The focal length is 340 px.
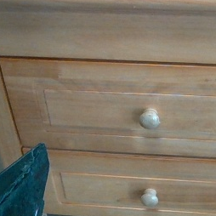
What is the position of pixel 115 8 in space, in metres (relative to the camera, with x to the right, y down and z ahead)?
(0.008, -0.103, 0.345)

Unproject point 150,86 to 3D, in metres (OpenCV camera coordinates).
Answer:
(0.051, -0.026, 0.406)

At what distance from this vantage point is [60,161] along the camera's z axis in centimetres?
51.3

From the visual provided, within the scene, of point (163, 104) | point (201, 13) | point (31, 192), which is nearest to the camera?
point (31, 192)

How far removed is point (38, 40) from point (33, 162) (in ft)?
1.054

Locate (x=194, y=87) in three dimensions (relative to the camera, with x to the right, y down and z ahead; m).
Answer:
(0.103, -0.025, 0.394)

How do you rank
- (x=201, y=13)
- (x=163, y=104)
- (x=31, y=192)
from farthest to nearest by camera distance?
(x=163, y=104) → (x=201, y=13) → (x=31, y=192)

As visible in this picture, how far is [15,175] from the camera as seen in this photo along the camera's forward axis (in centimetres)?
8.7

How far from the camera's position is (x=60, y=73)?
1.378 ft

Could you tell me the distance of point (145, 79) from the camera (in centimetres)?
40.1

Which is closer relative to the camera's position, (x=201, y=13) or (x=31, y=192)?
(x=31, y=192)

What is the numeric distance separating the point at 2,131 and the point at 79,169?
0.122m

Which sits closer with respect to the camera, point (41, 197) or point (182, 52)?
point (41, 197)

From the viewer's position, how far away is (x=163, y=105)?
419 millimetres

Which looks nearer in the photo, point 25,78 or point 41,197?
point 41,197

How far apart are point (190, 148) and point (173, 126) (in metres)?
0.044

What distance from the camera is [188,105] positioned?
0.412m

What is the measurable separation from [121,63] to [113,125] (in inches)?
3.75

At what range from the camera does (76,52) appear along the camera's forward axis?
15.61 inches

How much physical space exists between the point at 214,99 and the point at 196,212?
0.218m

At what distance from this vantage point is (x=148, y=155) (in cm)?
47.9

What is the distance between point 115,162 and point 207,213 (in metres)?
0.171

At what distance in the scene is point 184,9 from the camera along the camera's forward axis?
328 mm
